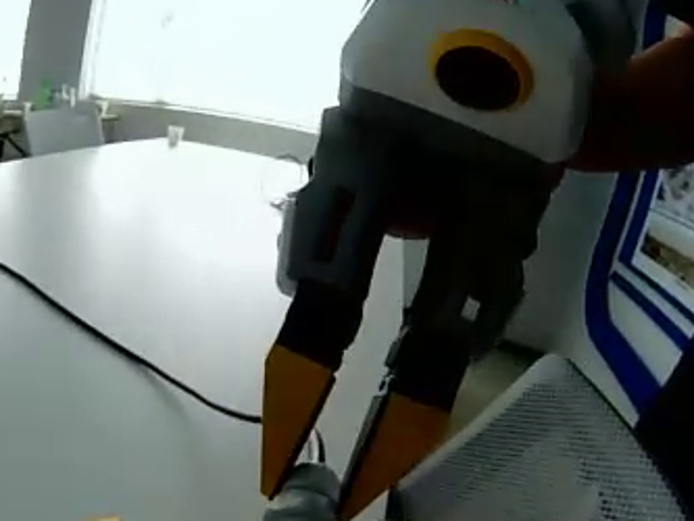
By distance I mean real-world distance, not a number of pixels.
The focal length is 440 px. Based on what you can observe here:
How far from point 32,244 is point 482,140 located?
0.665 meters

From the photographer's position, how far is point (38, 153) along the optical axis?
49.48 inches

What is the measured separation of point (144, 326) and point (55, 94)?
3.129 m

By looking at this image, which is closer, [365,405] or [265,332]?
[365,405]

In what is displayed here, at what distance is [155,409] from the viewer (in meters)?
0.324

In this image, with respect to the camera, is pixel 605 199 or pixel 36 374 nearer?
pixel 36 374

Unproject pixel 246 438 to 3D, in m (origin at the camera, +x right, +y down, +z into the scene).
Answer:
(-0.078, 0.143, 0.328)

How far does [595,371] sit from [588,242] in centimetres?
69.6

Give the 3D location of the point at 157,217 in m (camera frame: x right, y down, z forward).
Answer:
(-0.362, -0.091, 0.801)

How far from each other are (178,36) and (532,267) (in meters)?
2.580

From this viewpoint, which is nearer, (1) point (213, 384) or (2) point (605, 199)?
(1) point (213, 384)

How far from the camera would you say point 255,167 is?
161.8 centimetres

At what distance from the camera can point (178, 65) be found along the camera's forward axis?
2.530 meters

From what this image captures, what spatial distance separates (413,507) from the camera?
29.5cm

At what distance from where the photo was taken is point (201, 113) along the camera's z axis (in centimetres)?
250.9

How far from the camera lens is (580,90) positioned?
0.104 m

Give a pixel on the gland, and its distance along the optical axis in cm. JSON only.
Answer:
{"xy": [303, 501], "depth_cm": 11.4}

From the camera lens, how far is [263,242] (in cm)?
80.6
